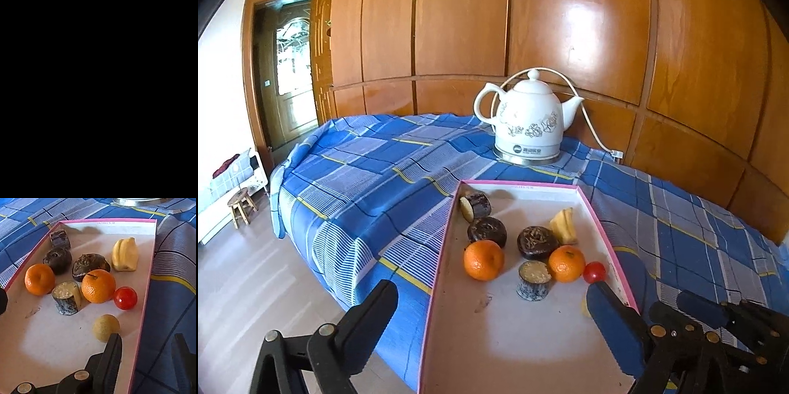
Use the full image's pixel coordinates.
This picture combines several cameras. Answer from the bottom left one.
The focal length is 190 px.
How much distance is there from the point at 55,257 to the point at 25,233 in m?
0.155

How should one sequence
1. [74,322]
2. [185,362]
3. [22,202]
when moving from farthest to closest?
[22,202] → [74,322] → [185,362]

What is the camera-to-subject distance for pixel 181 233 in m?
0.276

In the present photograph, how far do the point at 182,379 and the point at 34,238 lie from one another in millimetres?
375

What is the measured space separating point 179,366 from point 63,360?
0.442 feet

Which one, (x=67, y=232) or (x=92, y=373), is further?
(x=67, y=232)

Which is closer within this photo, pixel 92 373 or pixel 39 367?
pixel 92 373

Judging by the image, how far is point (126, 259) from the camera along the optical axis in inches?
9.77

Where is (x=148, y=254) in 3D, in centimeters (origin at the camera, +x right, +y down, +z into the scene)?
(7.4, -6.2, 27.4)

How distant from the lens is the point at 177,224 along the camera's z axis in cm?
29.9

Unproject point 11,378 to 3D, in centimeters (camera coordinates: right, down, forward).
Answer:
(-10.3, 9.1, 19.0)

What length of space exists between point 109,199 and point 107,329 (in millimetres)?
402

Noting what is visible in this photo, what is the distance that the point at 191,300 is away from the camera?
18.8cm

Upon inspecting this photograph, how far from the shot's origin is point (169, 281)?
213mm

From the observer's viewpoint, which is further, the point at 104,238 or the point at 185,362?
the point at 104,238

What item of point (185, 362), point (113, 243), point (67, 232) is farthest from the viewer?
point (67, 232)

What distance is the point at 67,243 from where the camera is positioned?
0.310 m

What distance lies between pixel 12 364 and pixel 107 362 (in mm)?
160

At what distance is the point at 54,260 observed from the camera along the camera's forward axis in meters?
0.275

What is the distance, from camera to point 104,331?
0.183 metres

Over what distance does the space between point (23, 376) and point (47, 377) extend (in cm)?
3.1

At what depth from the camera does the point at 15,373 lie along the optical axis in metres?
0.193

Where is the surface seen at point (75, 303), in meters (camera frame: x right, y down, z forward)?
(-0.027, 0.009, 0.223)
